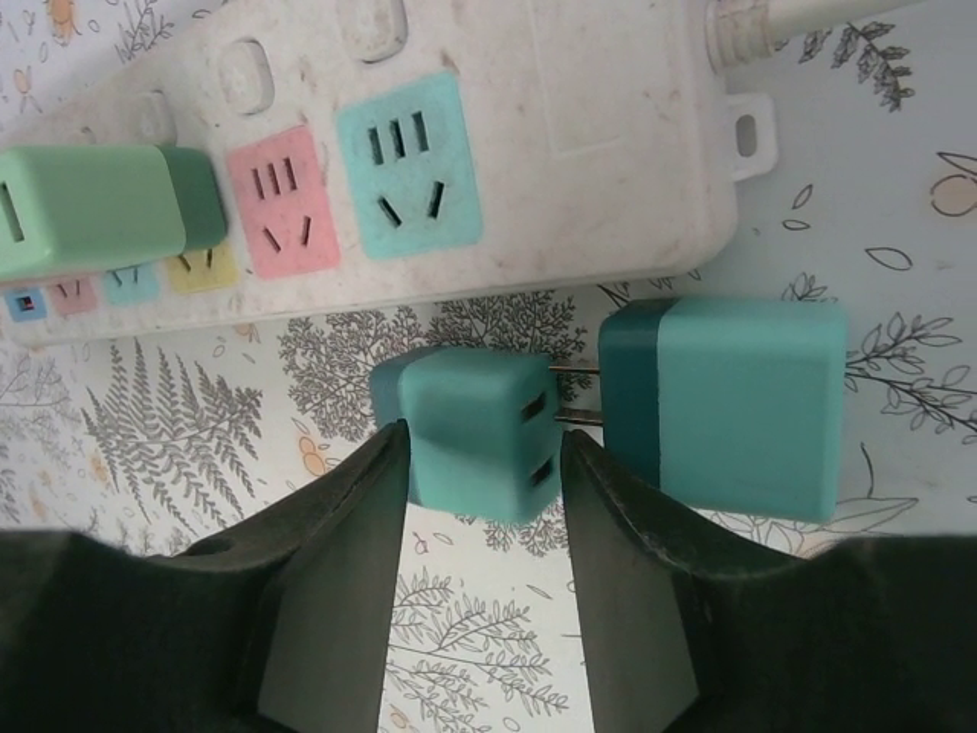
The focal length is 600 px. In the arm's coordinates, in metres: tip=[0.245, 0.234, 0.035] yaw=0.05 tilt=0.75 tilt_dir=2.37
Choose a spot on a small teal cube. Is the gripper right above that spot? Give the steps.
Small teal cube: pixel (458, 413)
Going straight down, the gripper lands at: (484, 441)
Offset right in the image ≈ -0.005 m
Offset up in the image ≈ 0.008 m
Image right, in the arm's axes = (cos(yaw), sin(yaw)) = (cos(0.05), sin(0.05)) = (0.999, 0.050)
Image up, in the arm's axes = (-sin(yaw), cos(yaw)) = (-0.050, 0.999)
Move = offset right × image right + offset up × image up = -0.005 × (0.999, 0.050) + 0.008 × (-0.050, 0.999) = (-0.005, 0.008) m
Target = tip + move = (0.245, 0.234) + (-0.005, 0.008) = (0.240, 0.242) m
Length of the move = √((-0.005)² + 0.008²) = 0.009 m
Lined up (within 0.02 m)? 0.009 < 0.02, so yes
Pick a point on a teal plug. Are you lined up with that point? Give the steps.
Teal plug: pixel (725, 405)
Going straight down, the gripper lands at: (484, 441)
Offset right in the image ≈ 0.055 m
Offset up in the image ≈ 0.023 m
Image right, in the arm's axes = (cos(yaw), sin(yaw)) = (cos(0.05), sin(0.05)) = (0.999, 0.050)
Image up, in the arm's axes = (-sin(yaw), cos(yaw)) = (-0.050, 0.999)
Move = offset right × image right + offset up × image up = 0.055 × (0.999, 0.050) + 0.023 × (-0.050, 0.999) = (0.054, 0.026) m
Target = tip + move = (0.245, 0.234) + (0.054, 0.026) = (0.299, 0.260) m
Length of the move = √(0.054² + 0.026²) = 0.060 m
Lined up (within 0.02 m)? 0.060 ≥ 0.02, so no
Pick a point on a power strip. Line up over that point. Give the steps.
Power strip: pixel (535, 229)
Going straight down, the gripper lands at: (484, 441)
Offset right in the image ≈ 0.017 m
Offset up in the image ≈ 0.053 m
Image right, in the arm's axes = (cos(yaw), sin(yaw)) = (cos(0.05), sin(0.05)) = (0.999, 0.050)
Image up, in the arm's axes = (-sin(yaw), cos(yaw)) = (-0.050, 0.999)
Move = offset right × image right + offset up × image up = 0.017 × (0.999, 0.050) + 0.053 × (-0.050, 0.999) = (0.014, 0.054) m
Target = tip + move = (0.245, 0.234) + (0.014, 0.054) = (0.259, 0.288) m
Length of the move = √(0.014² + 0.054²) = 0.056 m
Already lined up (within 0.02 m)? 0.056 ≥ 0.02, so no
